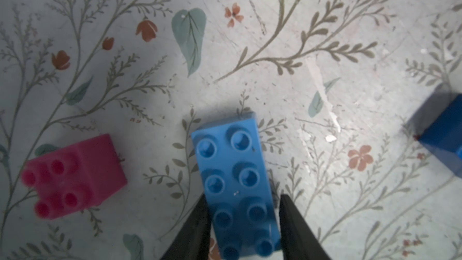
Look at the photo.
<question>camera to the long blue brick at (231,164) distance pls
Give it in centimeters. Answer in a sentence.</question>
<answer>In this image, the depth of the long blue brick at (231,164) is roughly 8.2 cm.</answer>
<question>You're trying to reach the pink brick at (72,178). Move left or right? Answer in a sentence.</question>
<answer>Measured against the claw, the pink brick at (72,178) lies left.</answer>
<question>The long blue brick at (231,164) sideways from the fingers: how far? Give it in centimeters. Answer in a sentence.</question>
<answer>The left/right displacement of the long blue brick at (231,164) relative to the tool tip is 0.8 cm to the left.</answer>
<question>Relative to the claw's center line in the wrist camera, how far up or down is the pink brick at (72,178)? Give it in centimeters. Answer in a sentence.</question>
<answer>The up/down move of the end effector in its own frame that lines it up with the pink brick at (72,178) is 1.8 cm up.</answer>
